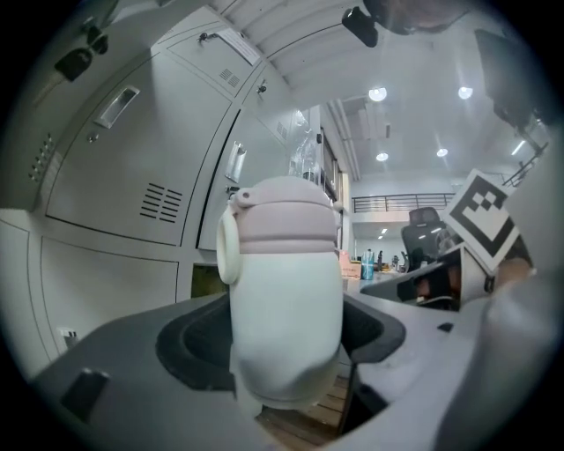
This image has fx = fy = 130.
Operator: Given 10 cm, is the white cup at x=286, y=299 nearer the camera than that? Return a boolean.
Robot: True
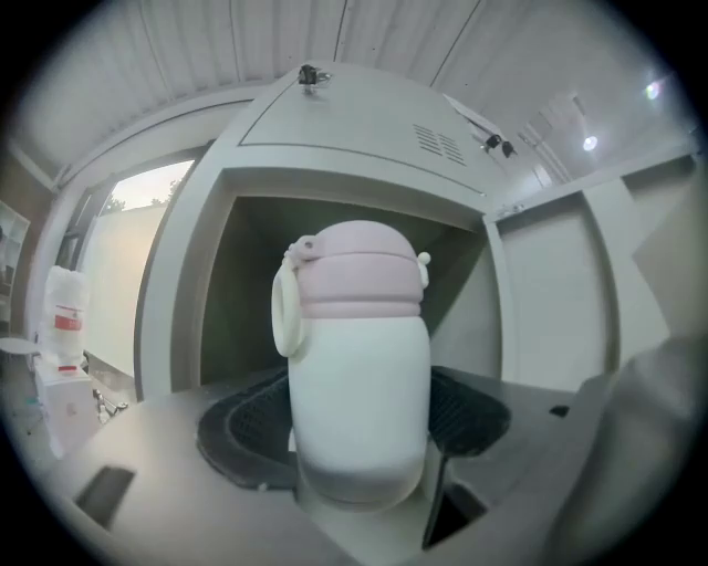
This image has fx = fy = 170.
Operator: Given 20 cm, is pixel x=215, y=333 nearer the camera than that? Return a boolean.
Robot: True
